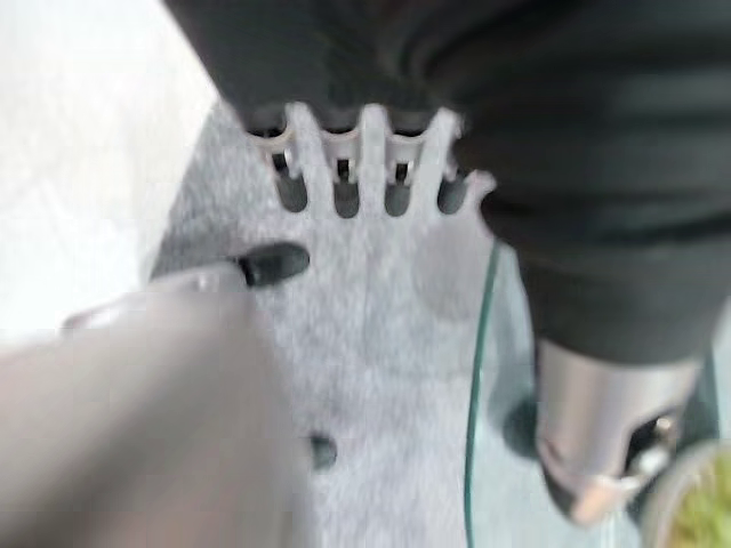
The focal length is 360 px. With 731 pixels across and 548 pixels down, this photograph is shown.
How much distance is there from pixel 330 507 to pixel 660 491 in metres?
0.547

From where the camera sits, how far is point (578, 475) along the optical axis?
69 mm

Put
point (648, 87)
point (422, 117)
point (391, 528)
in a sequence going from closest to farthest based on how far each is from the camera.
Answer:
point (648, 87), point (422, 117), point (391, 528)

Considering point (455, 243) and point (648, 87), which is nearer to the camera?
point (648, 87)

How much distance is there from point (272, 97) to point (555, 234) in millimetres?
67

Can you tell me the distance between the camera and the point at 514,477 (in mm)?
774

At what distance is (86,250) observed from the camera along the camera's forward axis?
0.550 metres

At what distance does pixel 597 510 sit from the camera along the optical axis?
7.1cm

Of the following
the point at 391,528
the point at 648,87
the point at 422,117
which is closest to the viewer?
the point at 648,87

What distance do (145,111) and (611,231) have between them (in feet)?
2.250

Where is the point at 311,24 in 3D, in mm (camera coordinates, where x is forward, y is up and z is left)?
(61, 46, 11)

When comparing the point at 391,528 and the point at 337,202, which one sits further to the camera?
the point at 391,528

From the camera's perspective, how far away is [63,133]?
0.527 m

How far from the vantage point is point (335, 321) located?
646 millimetres

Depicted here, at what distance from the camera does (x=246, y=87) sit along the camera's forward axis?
7.7 centimetres

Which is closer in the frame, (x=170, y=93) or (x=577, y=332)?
(x=577, y=332)

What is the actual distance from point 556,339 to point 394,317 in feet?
2.019

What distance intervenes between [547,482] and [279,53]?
0.106 metres

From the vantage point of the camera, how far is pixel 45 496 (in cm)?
12.1

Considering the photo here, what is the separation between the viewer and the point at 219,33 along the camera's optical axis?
0.214ft

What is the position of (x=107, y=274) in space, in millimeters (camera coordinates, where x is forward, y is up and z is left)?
(560, 30, 419)

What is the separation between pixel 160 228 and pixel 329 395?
15.73 inches

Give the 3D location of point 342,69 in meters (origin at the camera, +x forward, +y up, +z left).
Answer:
(0.071, 0.045, 0.006)
